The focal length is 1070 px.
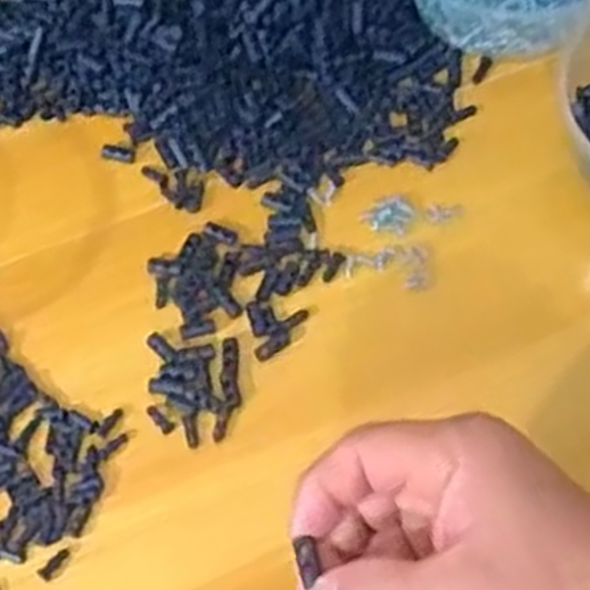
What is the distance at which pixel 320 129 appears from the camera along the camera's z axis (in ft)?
1.920

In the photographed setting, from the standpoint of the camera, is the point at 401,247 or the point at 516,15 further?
the point at 516,15

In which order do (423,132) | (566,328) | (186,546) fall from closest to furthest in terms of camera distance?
(186,546), (566,328), (423,132)

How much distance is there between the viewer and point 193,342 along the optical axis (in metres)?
0.529

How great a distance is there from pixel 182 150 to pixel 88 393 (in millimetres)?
148

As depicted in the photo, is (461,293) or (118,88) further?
(118,88)

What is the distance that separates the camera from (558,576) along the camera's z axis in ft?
1.100

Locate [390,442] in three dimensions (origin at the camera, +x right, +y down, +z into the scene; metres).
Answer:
(0.032, 0.050, 0.361)

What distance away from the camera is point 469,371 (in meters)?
0.514

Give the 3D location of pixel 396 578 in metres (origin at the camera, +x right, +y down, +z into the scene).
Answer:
(0.033, 0.093, 0.348)

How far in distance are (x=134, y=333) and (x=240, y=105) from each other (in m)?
0.142

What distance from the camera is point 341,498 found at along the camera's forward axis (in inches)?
14.51

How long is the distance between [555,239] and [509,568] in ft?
0.841

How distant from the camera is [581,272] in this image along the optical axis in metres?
0.548

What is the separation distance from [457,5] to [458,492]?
1.146ft

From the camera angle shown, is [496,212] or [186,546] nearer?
[186,546]

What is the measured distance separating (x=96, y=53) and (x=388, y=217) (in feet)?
0.615

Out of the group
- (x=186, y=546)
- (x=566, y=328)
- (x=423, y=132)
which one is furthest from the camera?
(x=423, y=132)

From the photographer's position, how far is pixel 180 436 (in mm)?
507

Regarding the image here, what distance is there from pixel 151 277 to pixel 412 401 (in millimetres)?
149

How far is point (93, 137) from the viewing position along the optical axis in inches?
23.50

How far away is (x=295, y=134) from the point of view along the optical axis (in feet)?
1.912

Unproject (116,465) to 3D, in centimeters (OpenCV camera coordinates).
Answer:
(-8.5, 8.1, 50.2)
